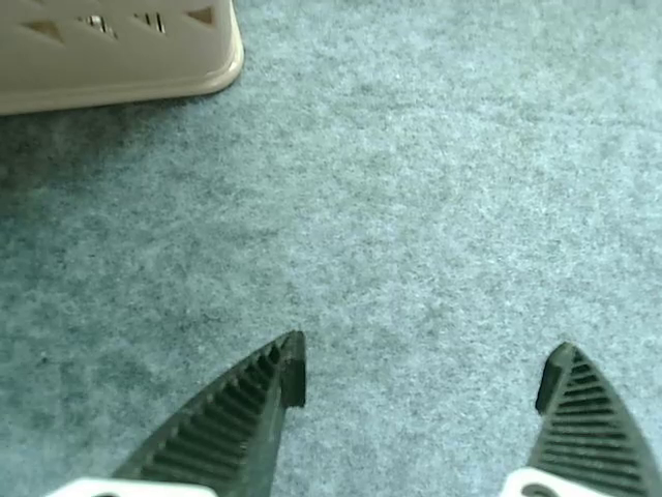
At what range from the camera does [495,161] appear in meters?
0.189

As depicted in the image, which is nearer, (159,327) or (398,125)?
(159,327)

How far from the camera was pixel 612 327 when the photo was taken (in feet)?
0.586

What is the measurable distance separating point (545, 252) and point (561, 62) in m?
0.090

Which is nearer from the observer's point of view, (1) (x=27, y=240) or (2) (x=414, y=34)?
(1) (x=27, y=240)

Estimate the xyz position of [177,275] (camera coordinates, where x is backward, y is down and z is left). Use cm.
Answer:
(-16.1, 0.9, 5.8)

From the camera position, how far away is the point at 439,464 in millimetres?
156

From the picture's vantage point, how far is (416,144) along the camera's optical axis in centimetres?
18.8

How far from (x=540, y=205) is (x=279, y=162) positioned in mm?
105

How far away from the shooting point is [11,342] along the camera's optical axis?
0.471ft

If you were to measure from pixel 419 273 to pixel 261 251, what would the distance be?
5.8 cm

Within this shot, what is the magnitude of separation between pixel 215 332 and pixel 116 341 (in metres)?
0.030

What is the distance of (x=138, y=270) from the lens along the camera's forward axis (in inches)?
6.21

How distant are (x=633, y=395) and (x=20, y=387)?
0.209 meters

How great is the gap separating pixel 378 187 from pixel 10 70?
0.438 ft

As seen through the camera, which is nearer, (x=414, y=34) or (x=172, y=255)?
(x=172, y=255)

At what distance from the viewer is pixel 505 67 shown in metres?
0.202

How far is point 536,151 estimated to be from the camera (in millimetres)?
194

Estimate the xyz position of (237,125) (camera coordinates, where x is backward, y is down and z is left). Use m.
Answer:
(-0.180, -0.047, 0.041)

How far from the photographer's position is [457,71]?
0.201 metres

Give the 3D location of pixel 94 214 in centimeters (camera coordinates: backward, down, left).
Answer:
(-15.9, -1.1, 8.5)
